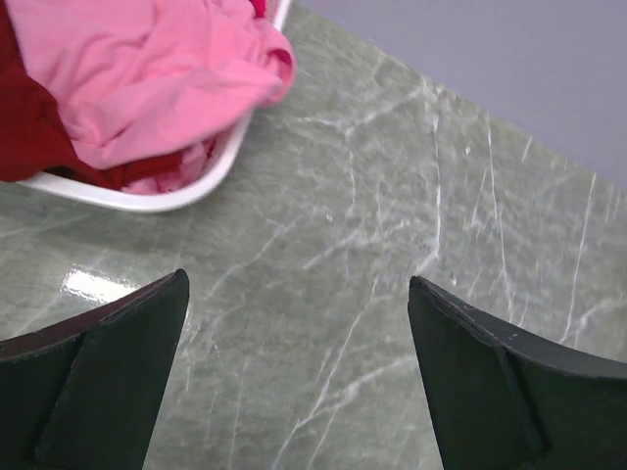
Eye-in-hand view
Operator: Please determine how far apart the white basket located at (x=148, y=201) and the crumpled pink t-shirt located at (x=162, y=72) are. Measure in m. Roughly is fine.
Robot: 0.12 metres
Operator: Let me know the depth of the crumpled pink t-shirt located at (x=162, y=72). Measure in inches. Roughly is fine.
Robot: 13 inches
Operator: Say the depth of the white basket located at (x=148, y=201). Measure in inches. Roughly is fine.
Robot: 11 inches
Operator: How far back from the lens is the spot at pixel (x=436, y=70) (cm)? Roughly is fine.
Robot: 55 centimetres
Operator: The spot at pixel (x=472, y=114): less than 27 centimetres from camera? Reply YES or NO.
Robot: NO
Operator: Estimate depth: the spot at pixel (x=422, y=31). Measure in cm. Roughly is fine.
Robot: 50 centimetres
